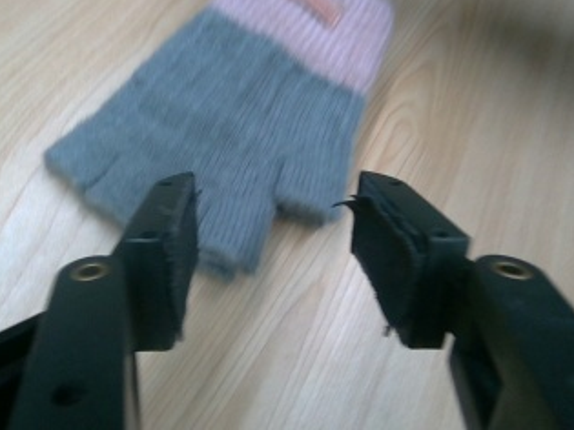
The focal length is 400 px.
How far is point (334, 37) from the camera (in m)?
0.177
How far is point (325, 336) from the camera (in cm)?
15.6
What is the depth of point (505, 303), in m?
0.063
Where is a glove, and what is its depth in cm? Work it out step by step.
Position in the image: (234, 110)
Edges: (173, 36), (336, 215)
Span in pixels = √((336 - 173)² + (215 - 36)²) = 242 px
Real span ≈ 11.2 cm
Distance from the camera = focal length · real span / span in pixels = 400 · 11.2 / 242 = 18.5 cm
